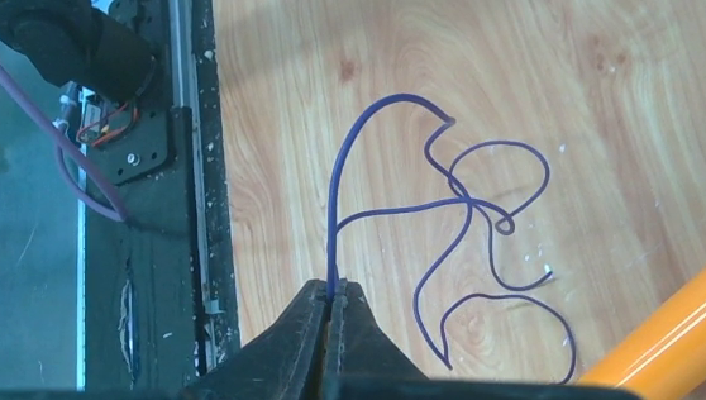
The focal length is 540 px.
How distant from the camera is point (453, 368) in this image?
0.30 m

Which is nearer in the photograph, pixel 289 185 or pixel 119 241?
pixel 289 185

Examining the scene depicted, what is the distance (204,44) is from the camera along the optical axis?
48.1cm

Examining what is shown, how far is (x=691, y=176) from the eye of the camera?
0.903 feet

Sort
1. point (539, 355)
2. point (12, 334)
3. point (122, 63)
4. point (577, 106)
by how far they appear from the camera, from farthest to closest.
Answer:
point (12, 334), point (122, 63), point (577, 106), point (539, 355)

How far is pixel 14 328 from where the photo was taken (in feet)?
1.61

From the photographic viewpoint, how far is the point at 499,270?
30.7cm

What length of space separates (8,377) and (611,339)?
497 millimetres

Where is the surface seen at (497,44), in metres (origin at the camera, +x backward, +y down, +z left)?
(-0.346, -0.097, -0.091)

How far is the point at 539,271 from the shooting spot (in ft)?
0.97

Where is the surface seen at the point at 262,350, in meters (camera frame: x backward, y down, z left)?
(-0.093, 0.026, 0.016)

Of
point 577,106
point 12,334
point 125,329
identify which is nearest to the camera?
point 577,106

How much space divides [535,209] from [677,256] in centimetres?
7.3

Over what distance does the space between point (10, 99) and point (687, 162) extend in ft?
2.10

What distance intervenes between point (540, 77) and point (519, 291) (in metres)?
0.13

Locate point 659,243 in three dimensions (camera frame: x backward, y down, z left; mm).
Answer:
(-273, 22, -155)

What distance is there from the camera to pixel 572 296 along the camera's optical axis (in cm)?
28.5

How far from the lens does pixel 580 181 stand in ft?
0.98

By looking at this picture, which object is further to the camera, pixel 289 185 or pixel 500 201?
pixel 289 185

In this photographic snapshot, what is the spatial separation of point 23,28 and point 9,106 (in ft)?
0.89

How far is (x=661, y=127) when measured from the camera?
0.29 meters

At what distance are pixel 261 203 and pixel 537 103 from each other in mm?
201

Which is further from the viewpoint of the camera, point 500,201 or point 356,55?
point 356,55
